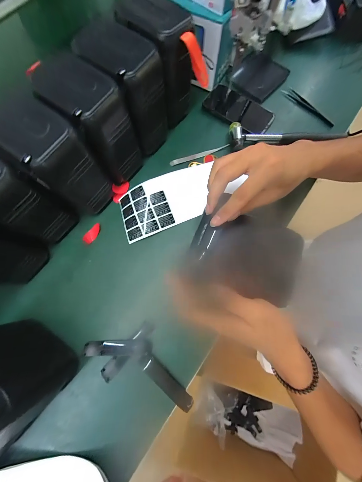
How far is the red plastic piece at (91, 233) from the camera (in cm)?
33.9
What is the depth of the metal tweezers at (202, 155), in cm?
38.3
